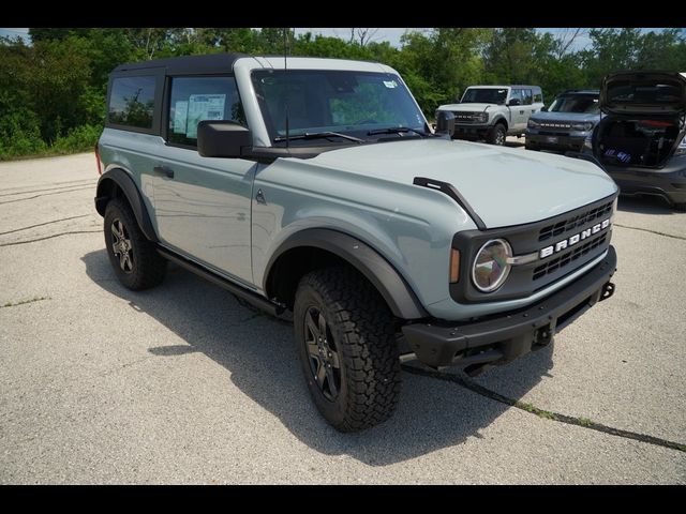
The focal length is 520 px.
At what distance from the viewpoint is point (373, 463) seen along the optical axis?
2.59m

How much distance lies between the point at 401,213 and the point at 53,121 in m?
19.4

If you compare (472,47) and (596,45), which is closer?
(472,47)

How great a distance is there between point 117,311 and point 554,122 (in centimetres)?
1103

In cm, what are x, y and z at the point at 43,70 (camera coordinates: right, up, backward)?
(-997, 622, -1720)

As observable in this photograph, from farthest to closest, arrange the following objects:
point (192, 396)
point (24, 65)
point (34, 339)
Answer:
1. point (24, 65)
2. point (34, 339)
3. point (192, 396)

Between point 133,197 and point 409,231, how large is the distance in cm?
288

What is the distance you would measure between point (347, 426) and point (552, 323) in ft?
3.75

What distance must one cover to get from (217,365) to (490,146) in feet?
7.80

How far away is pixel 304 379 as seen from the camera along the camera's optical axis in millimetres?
3125

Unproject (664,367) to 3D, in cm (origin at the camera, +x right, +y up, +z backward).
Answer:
(212, -73, -342)

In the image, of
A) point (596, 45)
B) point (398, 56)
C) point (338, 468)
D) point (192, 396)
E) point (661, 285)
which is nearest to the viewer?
point (338, 468)

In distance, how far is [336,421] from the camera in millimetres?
2742

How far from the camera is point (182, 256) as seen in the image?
4.04 metres

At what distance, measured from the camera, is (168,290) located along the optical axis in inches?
190

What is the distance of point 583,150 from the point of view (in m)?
8.86

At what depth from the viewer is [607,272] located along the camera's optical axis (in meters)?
2.98

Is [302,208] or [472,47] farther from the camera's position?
[472,47]

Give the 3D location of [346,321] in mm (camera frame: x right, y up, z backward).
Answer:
(18, -316, -2523)

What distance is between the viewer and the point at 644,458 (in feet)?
8.50

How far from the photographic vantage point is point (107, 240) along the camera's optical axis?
4.95 m

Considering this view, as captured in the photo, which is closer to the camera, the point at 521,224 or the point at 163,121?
the point at 521,224

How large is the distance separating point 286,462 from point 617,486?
158 centimetres
